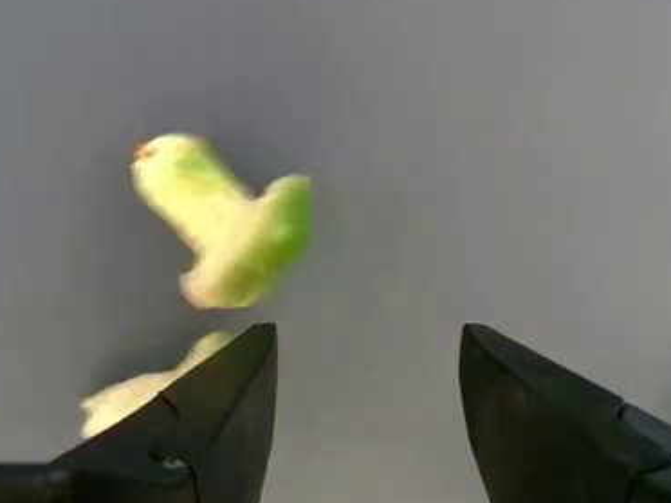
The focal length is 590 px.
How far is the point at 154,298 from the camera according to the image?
166 mm

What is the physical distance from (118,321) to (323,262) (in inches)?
2.49

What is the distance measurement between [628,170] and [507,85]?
0.062 metres

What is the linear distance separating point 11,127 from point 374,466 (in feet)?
0.564

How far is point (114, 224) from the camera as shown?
0.498 feet

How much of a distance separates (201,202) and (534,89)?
0.351 feet

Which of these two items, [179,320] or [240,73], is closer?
[240,73]

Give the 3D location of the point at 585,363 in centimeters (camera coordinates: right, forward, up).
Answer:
(10.0, 24.2, -4.5)

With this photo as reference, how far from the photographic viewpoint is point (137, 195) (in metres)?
0.150

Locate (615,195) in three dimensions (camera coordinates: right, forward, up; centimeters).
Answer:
(9.7, 20.9, 1.9)

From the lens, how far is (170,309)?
0.169 m

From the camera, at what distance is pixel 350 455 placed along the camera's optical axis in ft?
0.721

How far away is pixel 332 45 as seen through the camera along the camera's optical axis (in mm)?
150

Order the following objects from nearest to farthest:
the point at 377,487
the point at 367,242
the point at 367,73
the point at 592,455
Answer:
the point at 592,455, the point at 367,73, the point at 367,242, the point at 377,487

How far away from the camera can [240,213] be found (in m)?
0.135

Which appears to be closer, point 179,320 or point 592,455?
point 592,455

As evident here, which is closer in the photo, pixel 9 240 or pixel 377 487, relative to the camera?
pixel 9 240

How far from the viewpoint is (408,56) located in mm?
159

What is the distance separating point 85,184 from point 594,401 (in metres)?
0.124

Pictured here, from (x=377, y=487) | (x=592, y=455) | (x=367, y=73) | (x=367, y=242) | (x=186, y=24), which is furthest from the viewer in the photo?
(x=377, y=487)

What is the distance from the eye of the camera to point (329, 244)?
17.7cm

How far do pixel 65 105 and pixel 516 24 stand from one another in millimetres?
122

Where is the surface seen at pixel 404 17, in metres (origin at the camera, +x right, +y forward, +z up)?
(0.018, 0.153, 0.061)
